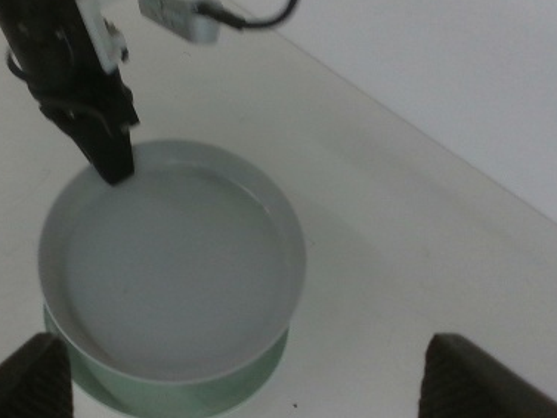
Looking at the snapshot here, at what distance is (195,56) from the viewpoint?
70.9cm

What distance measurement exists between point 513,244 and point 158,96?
0.368m

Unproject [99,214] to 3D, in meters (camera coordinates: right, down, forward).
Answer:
(-0.132, 0.004, 0.487)

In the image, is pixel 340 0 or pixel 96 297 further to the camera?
pixel 340 0

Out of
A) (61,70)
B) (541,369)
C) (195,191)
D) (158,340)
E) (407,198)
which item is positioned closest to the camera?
(61,70)

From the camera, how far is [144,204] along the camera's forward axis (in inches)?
19.59

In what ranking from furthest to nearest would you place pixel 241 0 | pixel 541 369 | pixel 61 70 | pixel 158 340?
pixel 241 0, pixel 541 369, pixel 158 340, pixel 61 70

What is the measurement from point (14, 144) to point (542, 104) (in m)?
0.480

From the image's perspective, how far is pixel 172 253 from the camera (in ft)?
1.602

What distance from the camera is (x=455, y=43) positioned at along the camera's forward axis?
649 millimetres

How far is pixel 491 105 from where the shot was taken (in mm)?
660

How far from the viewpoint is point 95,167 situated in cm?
47.0

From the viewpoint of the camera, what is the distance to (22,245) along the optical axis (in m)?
0.533

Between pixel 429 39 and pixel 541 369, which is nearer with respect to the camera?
pixel 541 369

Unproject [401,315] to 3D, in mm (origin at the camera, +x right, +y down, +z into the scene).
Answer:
(102, 89, 573)

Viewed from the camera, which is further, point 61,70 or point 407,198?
point 407,198

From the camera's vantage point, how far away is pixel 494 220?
0.663 m

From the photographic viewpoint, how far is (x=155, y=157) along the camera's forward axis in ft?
1.652

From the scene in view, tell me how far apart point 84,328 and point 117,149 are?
0.413ft

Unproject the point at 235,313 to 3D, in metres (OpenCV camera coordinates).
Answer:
(-0.031, 0.075, 0.480)

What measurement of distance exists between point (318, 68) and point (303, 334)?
33.1 cm

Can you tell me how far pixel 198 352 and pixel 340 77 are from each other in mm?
395

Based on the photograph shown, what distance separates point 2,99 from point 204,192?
0.254 m
